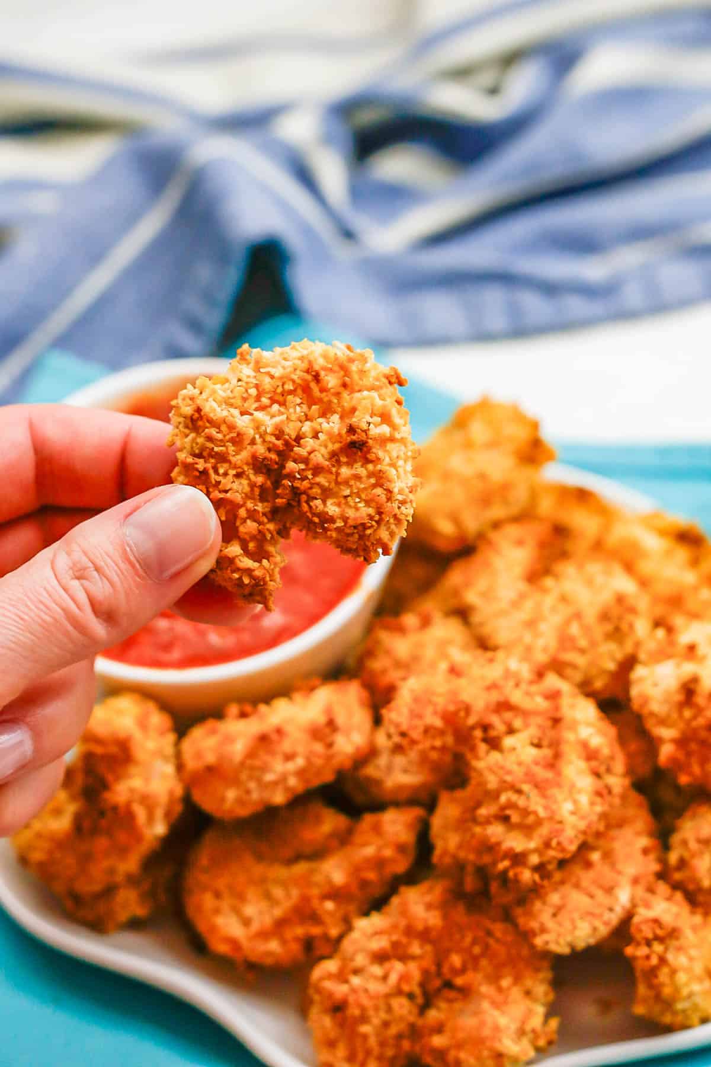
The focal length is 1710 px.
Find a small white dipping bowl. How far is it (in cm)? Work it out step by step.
Location: (250, 668)
Opposite edges: (132, 367), (276, 693)
Size in the image = sqrt((276 - 132)**2 + (693 - 367)**2) = 356 px
Actual size ~ 7.8 cm
Distance from the camera = focal length * actual size / size in the image = 1710 * 7.8 / 356 = 37.5 cm
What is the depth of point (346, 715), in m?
0.357
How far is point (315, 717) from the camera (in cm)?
35.4
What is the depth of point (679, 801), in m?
0.356
